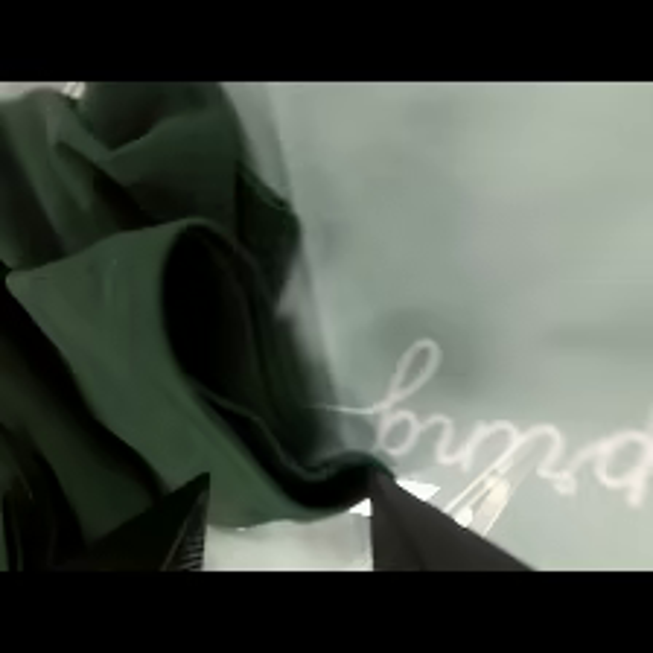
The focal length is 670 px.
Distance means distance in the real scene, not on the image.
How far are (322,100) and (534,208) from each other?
65mm

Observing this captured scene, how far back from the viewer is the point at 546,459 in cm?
17.7

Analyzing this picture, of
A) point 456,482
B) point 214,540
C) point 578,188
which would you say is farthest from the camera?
point 214,540

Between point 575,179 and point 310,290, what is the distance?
87 mm

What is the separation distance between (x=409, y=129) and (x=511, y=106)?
27 mm

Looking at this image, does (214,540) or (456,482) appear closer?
(456,482)

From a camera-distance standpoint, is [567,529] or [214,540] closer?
[567,529]

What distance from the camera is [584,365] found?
0.160 m

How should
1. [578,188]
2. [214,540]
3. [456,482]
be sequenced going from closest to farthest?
[578,188] → [456,482] → [214,540]

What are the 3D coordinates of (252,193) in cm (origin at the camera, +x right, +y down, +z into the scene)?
(-1.0, -5.3, 20.8)

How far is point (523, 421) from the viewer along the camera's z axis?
177 mm

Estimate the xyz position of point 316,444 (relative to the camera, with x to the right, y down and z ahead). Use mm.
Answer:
(11, 28, 229)

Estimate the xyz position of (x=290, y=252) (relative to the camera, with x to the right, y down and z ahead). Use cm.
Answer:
(0.2, -3.5, 21.1)

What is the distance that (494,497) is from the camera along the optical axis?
0.193 m

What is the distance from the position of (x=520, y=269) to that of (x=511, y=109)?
37 millimetres

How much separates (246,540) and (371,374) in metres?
0.121

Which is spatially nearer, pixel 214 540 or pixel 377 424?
pixel 377 424

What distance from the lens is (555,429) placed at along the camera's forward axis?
172mm

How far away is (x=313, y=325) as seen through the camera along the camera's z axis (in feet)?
0.709

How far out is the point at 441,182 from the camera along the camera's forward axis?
0.548ft

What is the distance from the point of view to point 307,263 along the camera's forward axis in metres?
0.207

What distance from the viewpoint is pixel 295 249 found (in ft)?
0.684

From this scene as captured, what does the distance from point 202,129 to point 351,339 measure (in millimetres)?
78
